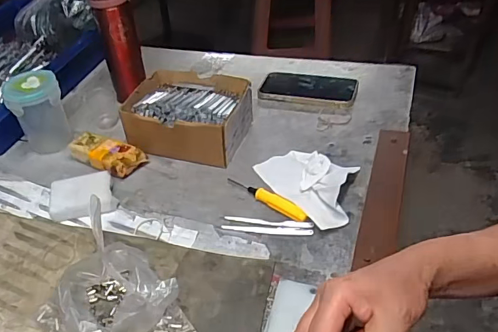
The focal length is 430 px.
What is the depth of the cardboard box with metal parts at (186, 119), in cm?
63.0
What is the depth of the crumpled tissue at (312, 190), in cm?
53.8
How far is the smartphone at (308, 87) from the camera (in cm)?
69.2
